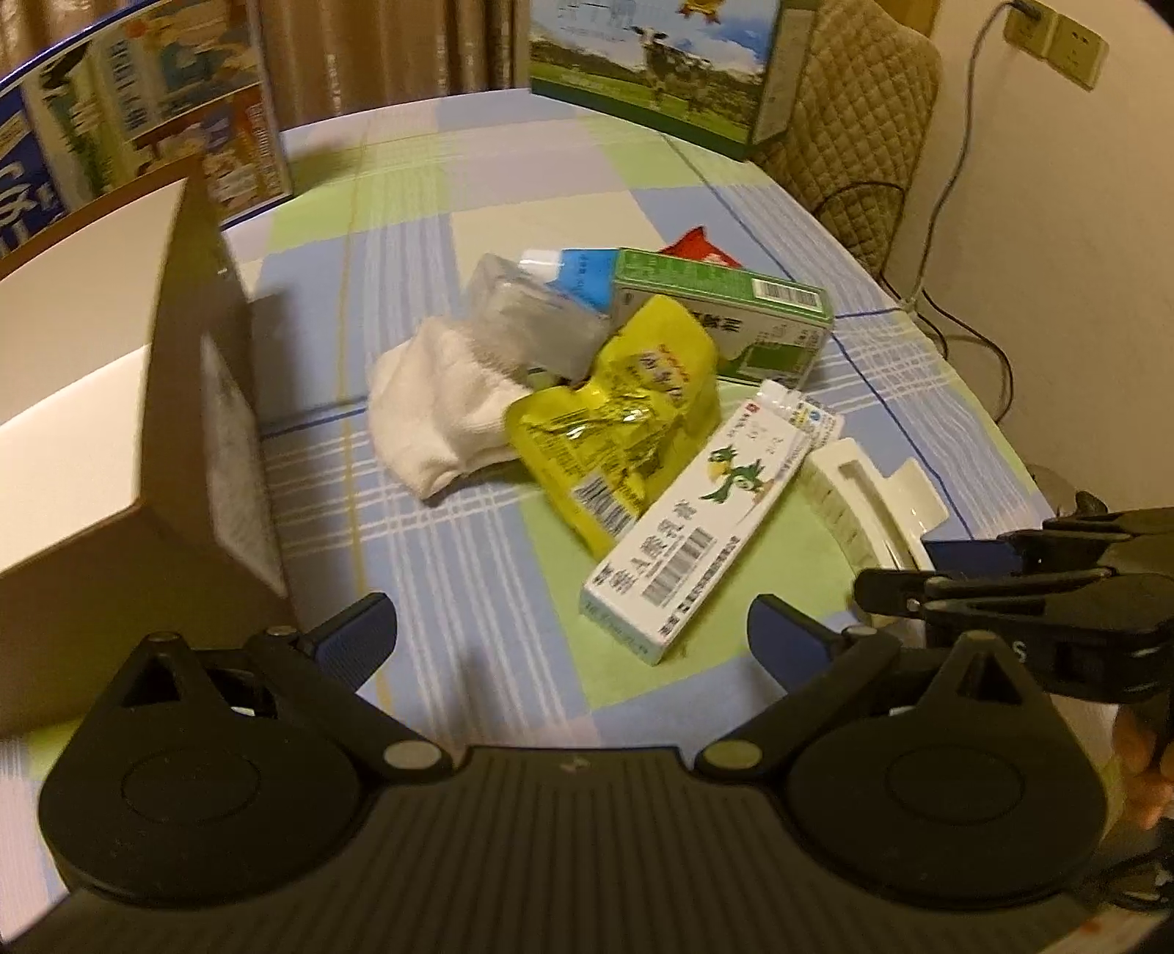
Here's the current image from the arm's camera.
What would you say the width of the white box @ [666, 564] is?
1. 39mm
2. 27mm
1
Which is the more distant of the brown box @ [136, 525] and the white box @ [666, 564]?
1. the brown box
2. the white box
2
